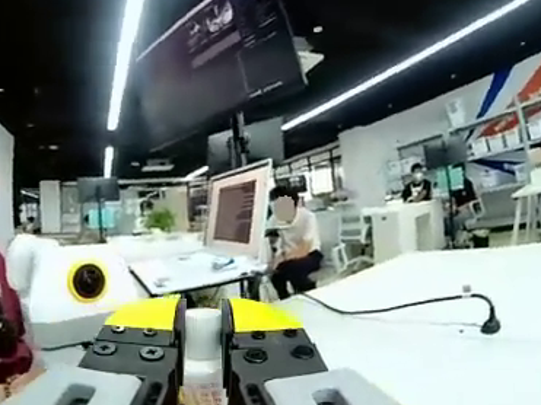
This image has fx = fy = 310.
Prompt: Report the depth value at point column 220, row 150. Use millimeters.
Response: roughly 2099 mm

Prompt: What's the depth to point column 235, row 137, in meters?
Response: roughly 0.887 m

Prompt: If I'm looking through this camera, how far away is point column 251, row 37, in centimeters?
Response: roughly 65.2 cm

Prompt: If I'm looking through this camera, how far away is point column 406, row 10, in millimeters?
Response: roughly 2702 mm

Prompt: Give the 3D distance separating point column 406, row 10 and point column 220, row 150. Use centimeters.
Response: roughly 263.4 cm

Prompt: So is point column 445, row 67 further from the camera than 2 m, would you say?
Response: yes

